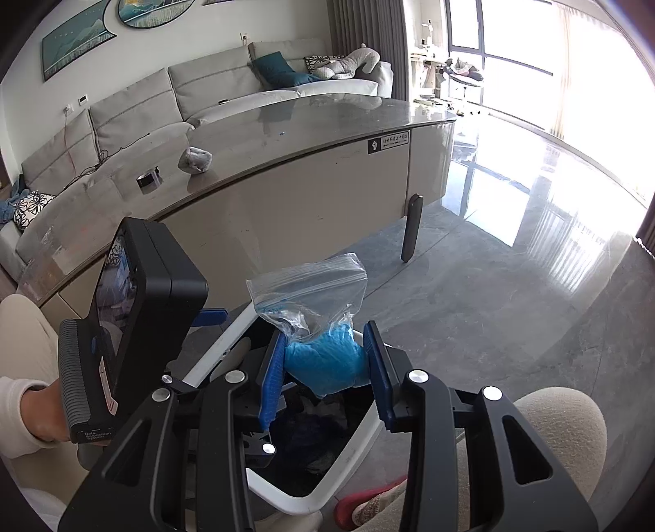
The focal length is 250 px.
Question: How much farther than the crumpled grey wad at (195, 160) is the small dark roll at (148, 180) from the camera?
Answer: approx. 5.4 centimeters

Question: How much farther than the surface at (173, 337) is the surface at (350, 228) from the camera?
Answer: approx. 41.6 centimeters

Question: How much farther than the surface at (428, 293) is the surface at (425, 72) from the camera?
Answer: approx. 189.0 centimeters

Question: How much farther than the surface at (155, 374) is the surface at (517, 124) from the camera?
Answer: approx. 220.3 centimeters

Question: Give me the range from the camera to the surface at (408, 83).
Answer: approx. 170.6 centimeters

